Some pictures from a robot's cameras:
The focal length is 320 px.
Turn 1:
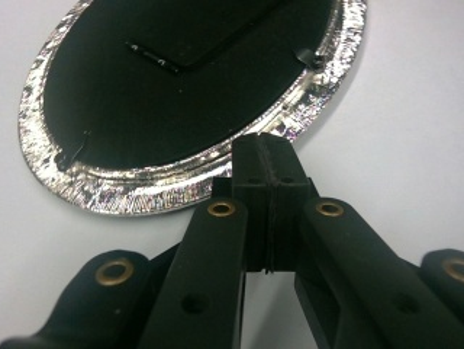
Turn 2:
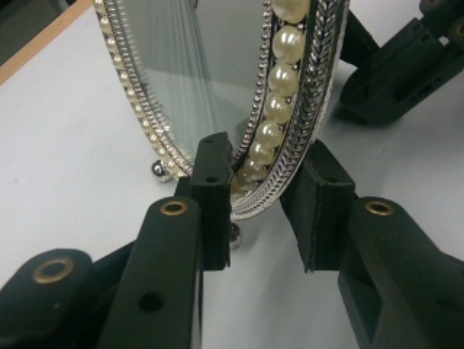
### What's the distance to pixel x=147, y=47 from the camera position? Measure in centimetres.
12.1 centimetres

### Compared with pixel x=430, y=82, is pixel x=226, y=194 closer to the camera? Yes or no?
yes

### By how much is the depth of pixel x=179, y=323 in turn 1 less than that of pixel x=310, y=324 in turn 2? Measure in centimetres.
6.5 centimetres

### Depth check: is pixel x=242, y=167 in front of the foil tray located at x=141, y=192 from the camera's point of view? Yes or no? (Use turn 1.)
yes

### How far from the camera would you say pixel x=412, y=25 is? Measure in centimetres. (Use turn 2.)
12.2 centimetres

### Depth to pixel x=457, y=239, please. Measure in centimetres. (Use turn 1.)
9.7 centimetres

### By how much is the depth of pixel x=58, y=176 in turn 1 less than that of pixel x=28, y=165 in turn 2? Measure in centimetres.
9.8 centimetres

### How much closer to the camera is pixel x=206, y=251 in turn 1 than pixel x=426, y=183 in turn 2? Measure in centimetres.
6.5 centimetres

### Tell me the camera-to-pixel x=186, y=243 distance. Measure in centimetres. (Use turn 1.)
6.5 centimetres

